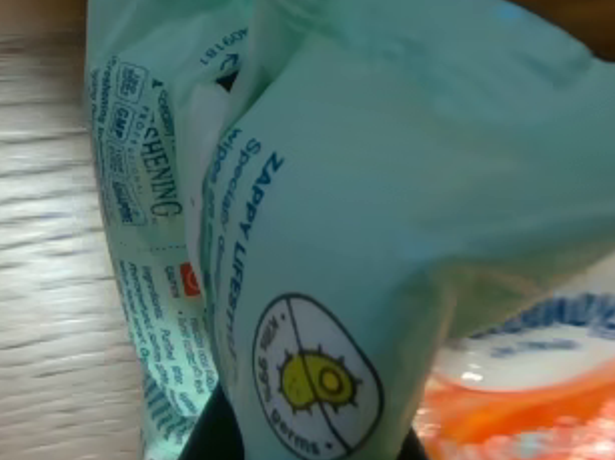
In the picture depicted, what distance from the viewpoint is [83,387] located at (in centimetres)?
12.7

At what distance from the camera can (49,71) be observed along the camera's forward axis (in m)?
0.095

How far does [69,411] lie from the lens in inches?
5.11

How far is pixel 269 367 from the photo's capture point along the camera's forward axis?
0.209ft

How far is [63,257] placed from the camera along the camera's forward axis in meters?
0.112

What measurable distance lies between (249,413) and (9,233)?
0.207 feet

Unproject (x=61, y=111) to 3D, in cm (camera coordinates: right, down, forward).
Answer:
(-3.8, -1.9, 9.8)

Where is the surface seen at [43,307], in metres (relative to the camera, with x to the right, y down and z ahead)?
(-0.047, 0.014, 0.116)

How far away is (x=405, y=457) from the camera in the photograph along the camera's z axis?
67mm

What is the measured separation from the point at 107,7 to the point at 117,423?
0.086 metres

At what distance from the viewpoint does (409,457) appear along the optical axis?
0.222ft

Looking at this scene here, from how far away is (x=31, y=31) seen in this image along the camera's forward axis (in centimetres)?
9.1

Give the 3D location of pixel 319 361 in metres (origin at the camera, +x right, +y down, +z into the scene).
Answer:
(0.001, 0.012, 0.061)

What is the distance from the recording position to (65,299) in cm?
11.6
